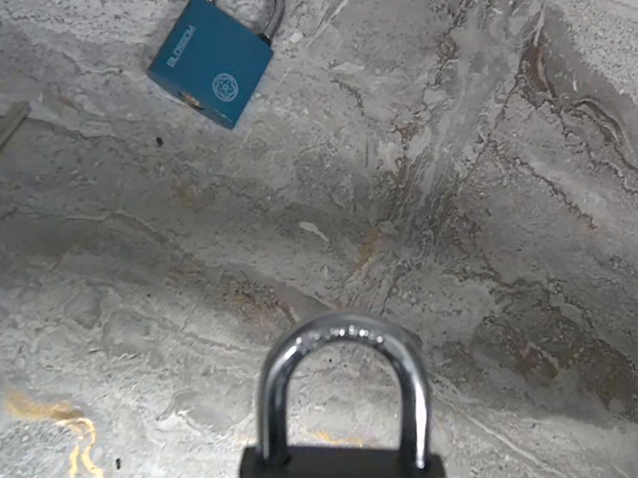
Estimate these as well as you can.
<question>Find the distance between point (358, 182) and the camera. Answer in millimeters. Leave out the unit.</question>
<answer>253</answer>
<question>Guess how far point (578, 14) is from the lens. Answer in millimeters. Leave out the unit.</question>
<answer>296</answer>
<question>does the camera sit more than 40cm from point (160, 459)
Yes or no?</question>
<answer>No</answer>
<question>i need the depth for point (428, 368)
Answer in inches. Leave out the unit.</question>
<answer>10.2</answer>
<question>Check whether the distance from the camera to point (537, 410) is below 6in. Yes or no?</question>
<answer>No</answer>
